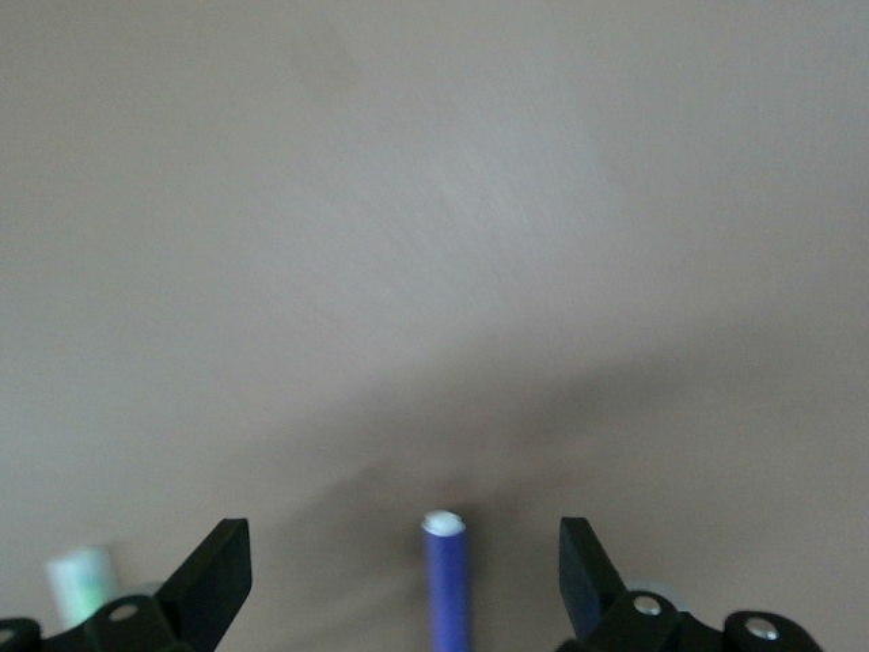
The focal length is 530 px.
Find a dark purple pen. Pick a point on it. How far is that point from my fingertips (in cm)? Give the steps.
Where the fingertips would meet: pixel (405, 530), depth ≈ 16.4 cm
Dark purple pen: pixel (446, 584), depth ≈ 22.1 cm
Ahead = object depth − fingertip depth = 22.1 − 16.4 = 5.7 cm
Right of the fingertips ≈ 1.3 cm
Down from the fingertips ≈ 4.5 cm
Distance = √(ahead² + right² + down²) = √(5.7² + 1.3² + 4.5²) = 7.4 cm
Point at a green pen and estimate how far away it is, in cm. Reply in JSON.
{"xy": [79, 579], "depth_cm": 23.2}
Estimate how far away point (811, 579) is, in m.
0.223
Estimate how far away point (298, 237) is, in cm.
22.8
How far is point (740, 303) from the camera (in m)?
0.221
